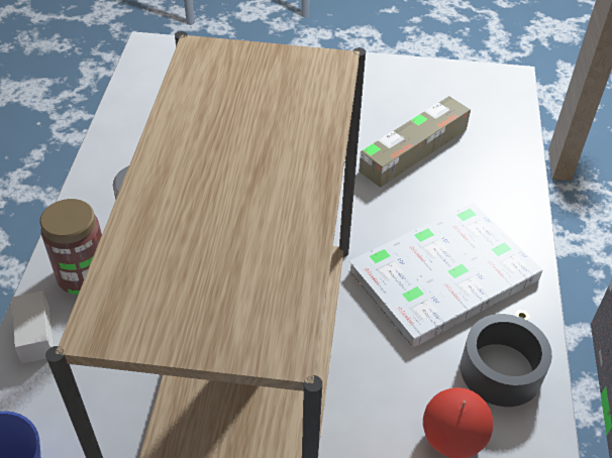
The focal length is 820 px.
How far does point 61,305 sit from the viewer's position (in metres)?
1.038

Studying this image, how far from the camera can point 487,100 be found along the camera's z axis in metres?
1.326

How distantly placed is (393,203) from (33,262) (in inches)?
19.51

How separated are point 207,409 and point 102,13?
82.40 inches

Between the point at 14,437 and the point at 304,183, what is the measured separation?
427 mm

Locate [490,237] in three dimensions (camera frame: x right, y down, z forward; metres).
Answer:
(0.248, 0.012, 1.098)

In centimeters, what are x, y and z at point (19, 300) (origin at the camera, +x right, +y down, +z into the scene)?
(-34.6, 8.6, 99.8)

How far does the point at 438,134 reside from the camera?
1.220 meters

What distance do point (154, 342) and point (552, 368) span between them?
0.562 meters

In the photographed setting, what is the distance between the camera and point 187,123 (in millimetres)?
778

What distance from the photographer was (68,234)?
966 millimetres

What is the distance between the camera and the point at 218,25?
2691 millimetres

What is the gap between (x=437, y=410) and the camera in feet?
2.870

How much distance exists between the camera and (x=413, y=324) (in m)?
1.001

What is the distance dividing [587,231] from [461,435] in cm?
138.6

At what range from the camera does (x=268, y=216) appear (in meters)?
0.700

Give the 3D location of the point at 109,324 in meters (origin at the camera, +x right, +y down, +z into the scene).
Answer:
(-0.148, 0.072, 0.622)
